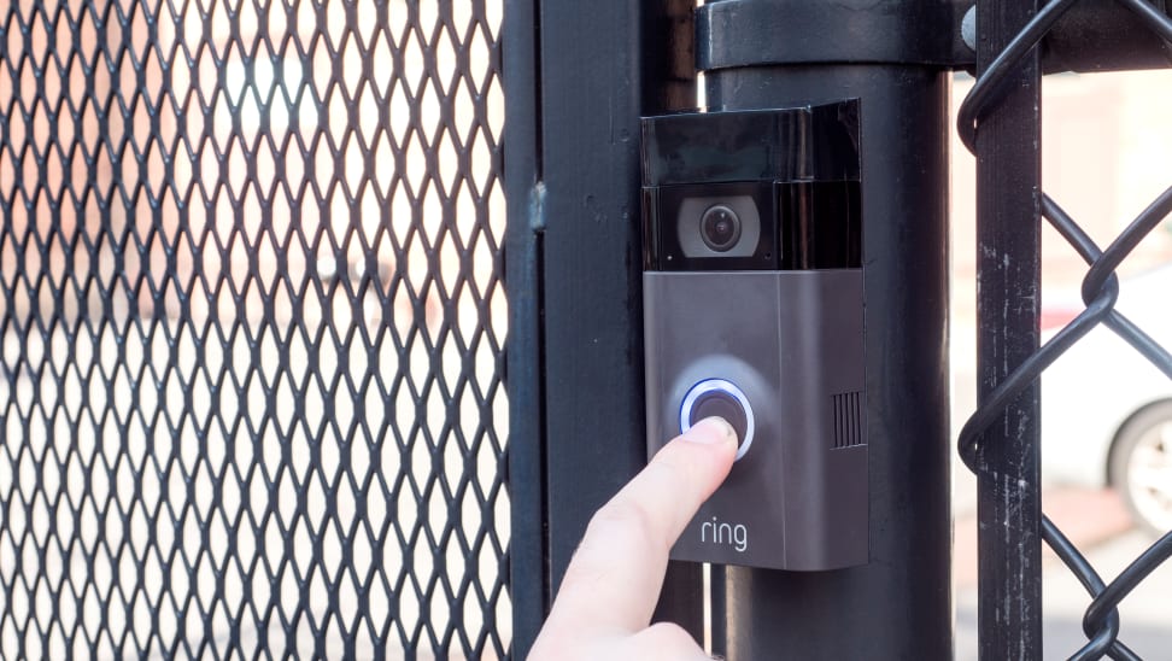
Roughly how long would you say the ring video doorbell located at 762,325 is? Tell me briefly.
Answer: At full length, the ring video doorbell located at 762,325 measures close to 5.0 in.
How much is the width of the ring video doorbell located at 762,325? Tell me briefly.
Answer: To grasp the ring video doorbell located at 762,325, the gripper must open about 2.3 in.
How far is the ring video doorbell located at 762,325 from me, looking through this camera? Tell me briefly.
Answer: The ring video doorbell located at 762,325 sits 21.2 in from the camera.
